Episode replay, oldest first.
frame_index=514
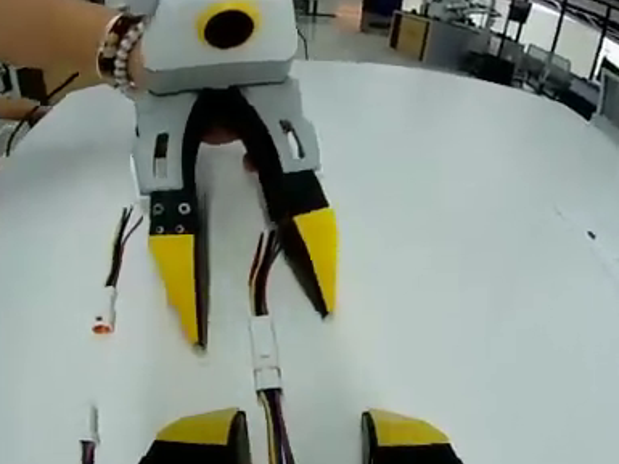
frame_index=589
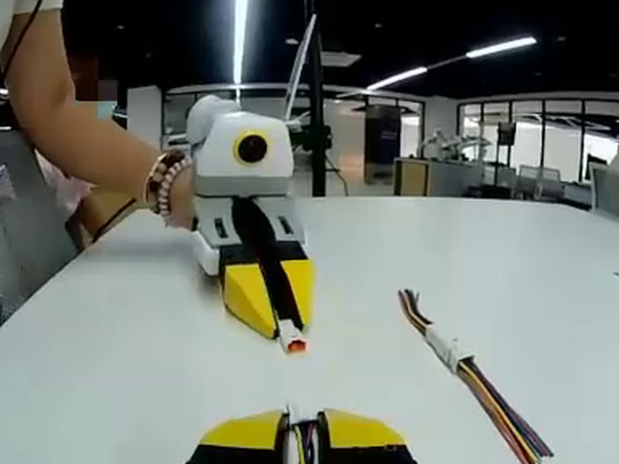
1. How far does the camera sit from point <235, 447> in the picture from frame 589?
~7.8 centimetres
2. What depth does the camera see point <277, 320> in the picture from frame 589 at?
~18.7 centimetres
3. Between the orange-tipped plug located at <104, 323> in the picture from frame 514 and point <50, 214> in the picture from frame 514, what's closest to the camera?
the orange-tipped plug located at <104, 323> in the picture from frame 514
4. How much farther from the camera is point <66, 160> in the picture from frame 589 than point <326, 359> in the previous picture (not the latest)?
15.9 centimetres
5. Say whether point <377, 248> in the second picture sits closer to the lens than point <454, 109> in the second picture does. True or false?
true
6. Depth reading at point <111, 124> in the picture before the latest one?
~32.2 centimetres
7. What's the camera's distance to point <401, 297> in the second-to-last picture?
~16.7 centimetres
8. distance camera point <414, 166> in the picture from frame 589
~496.6 centimetres
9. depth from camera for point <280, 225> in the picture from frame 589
~24.7 centimetres
